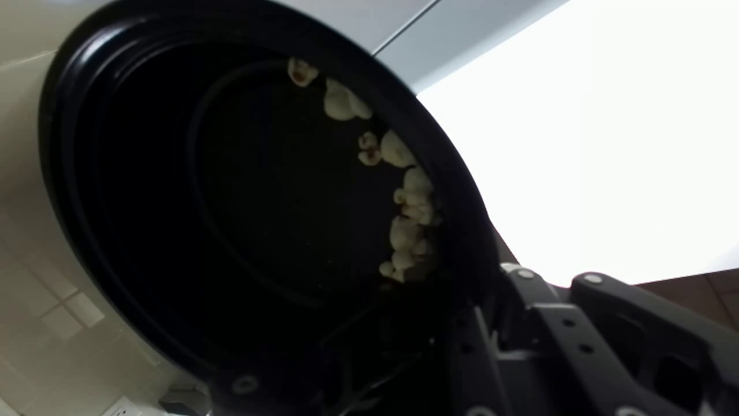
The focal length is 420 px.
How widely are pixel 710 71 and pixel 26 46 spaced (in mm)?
913

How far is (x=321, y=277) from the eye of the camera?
21.4 cm

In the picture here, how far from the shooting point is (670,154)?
468mm

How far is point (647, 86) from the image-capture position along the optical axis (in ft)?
1.46

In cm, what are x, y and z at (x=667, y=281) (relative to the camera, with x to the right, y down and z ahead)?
(38.7, 9.4, 55.8)

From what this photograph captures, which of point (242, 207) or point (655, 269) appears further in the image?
point (655, 269)

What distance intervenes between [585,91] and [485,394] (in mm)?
481

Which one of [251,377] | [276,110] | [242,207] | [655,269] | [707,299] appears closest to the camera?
[251,377]

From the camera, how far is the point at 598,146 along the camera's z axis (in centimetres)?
50.1

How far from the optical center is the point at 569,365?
0.08 m

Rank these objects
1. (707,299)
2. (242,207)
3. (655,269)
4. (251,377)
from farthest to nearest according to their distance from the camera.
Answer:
(707,299)
(655,269)
(242,207)
(251,377)

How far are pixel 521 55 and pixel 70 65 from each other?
455 millimetres

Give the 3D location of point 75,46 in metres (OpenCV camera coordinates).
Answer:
(-0.101, -0.056, 0.145)

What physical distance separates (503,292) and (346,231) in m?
0.08

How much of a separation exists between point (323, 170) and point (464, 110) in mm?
421

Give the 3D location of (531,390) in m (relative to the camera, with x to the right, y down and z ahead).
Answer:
(0.032, 0.037, 0.086)

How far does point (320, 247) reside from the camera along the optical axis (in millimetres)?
205

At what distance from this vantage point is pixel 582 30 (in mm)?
444

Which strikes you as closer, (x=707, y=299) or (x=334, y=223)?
(x=334, y=223)

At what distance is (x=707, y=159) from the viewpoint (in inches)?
17.83

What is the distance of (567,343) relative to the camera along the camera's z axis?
9.0cm

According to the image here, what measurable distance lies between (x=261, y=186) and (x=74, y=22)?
71.2cm

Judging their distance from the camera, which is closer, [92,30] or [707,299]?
[92,30]
